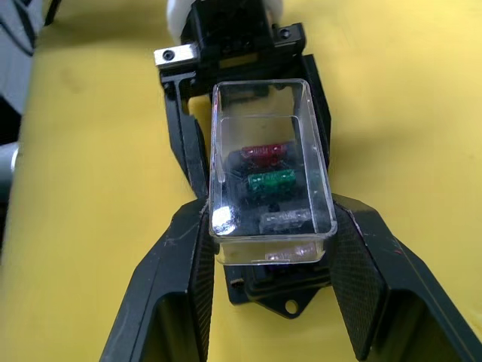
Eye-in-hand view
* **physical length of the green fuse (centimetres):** 1.6
